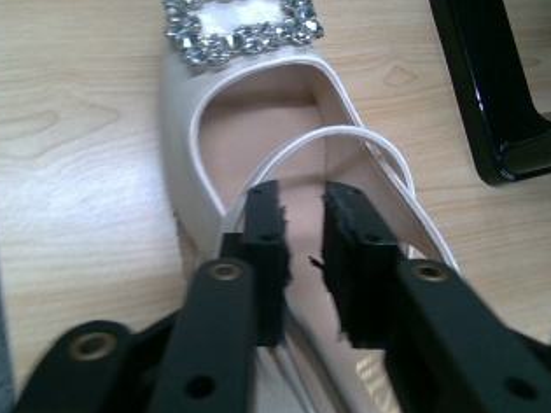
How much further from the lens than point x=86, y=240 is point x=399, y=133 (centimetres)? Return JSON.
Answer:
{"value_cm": 4.9}
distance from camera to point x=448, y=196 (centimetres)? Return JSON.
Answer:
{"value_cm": 20.7}
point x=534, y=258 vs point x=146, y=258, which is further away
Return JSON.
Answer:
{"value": "point x=534, y=258"}
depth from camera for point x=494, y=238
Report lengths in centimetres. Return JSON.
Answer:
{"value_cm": 21.2}
